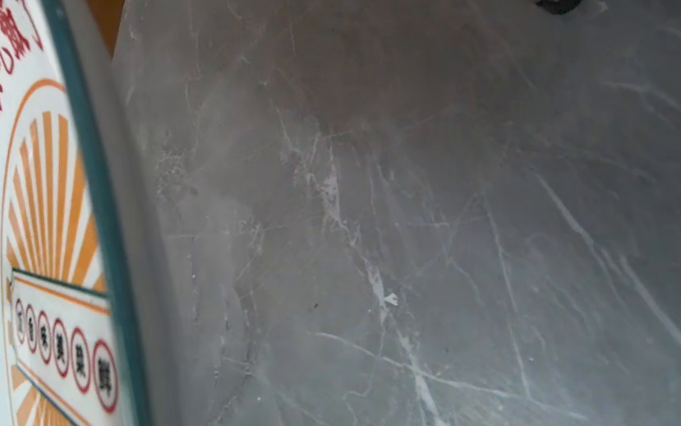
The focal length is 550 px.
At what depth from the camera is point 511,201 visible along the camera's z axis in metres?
0.285

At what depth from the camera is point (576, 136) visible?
10.57 inches

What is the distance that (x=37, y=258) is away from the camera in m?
0.138

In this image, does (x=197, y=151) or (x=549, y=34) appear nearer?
(x=549, y=34)

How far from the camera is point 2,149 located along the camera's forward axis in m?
0.145

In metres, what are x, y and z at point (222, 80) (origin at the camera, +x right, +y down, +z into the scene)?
(-0.091, -0.096, 0.420)

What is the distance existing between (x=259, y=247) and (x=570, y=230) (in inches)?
7.36

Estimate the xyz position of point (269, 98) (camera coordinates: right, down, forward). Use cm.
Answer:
(-5.0, -7.4, 38.6)

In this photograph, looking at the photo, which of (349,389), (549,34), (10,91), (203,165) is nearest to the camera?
(10,91)

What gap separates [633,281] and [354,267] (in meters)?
0.127

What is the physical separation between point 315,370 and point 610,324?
0.511 feet

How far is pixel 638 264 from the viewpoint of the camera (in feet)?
0.841

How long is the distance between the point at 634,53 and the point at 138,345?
0.794 ft

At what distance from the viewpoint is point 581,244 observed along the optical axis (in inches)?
10.54

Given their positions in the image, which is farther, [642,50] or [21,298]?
[642,50]

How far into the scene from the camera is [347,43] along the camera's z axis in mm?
342

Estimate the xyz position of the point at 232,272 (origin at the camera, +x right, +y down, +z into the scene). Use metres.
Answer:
(-0.080, 0.041, 0.407)

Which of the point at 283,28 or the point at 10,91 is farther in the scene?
the point at 283,28

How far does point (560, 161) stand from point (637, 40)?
4.9 centimetres

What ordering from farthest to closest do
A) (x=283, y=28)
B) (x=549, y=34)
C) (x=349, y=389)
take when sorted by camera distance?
1. (x=283, y=28)
2. (x=349, y=389)
3. (x=549, y=34)

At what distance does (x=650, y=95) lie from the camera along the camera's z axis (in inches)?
9.99

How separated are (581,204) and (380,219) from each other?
0.093 meters

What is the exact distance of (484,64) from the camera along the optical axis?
0.957 ft
